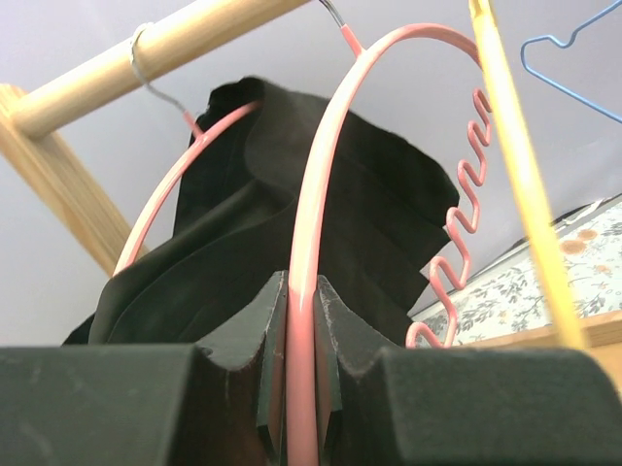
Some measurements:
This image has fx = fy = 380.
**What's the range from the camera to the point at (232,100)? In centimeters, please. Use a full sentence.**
Along the camera's viewing axis, the point at (232,100) is 31.3 cm out.

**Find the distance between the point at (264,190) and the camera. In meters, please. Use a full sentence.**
In this image, the depth of the point at (264,190) is roughly 0.282 m.

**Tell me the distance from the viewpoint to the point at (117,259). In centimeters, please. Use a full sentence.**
The depth of the point at (117,259) is 33.3 cm.

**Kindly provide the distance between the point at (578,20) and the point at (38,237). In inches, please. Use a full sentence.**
The segment joining the point at (578,20) and the point at (38,237) has a length of 32.9 in.

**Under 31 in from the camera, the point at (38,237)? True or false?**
True

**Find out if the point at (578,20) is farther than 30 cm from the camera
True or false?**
True

